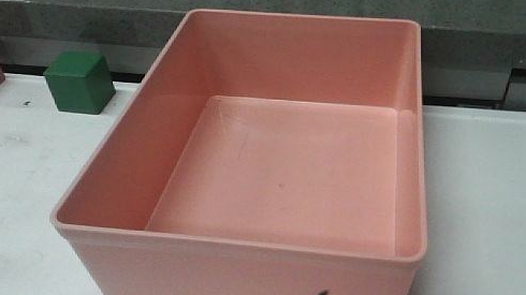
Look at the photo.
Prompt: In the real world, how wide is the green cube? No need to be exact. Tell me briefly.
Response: About 6 cm across.

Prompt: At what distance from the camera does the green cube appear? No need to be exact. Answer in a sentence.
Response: That's 56 cm.

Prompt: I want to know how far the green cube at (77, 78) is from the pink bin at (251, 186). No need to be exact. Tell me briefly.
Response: Estimated: 23 cm.

